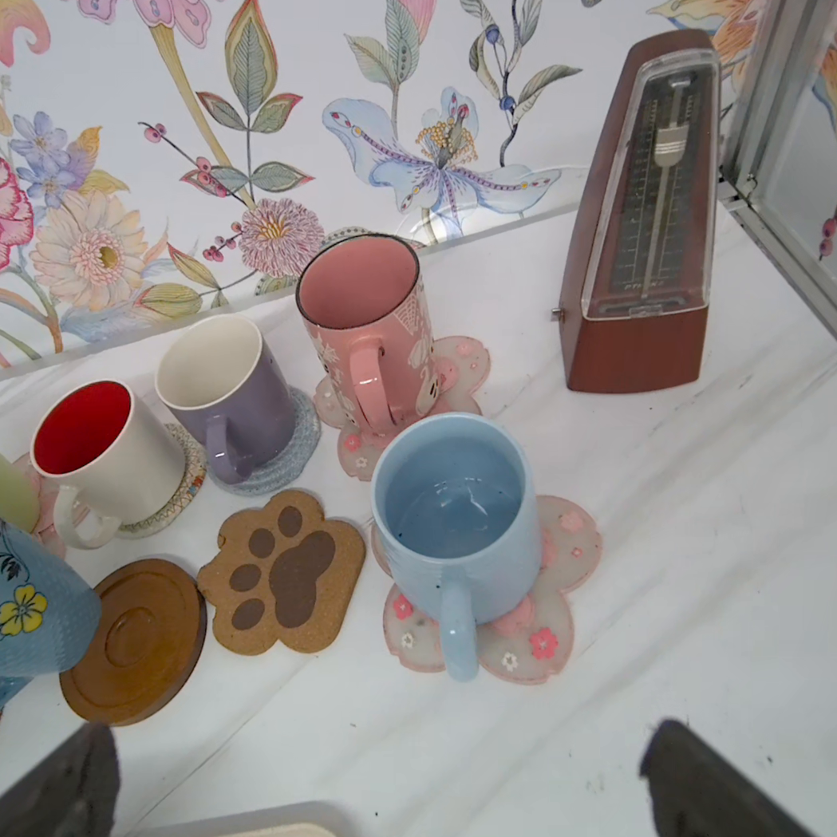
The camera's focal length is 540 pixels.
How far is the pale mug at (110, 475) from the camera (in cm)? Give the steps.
Real span ≈ 11.0 cm
Opposite edges: (63, 397), (139, 522)
Span in pixels = sqrt((139 - 63)^2 + (522 - 397)^2) = 146 px
Distance = focal length * real span / span in pixels = 540 * 11.0 / 146 = 40.7 cm
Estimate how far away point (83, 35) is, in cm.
42.3
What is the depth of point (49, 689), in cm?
38.9
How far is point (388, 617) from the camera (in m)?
0.358
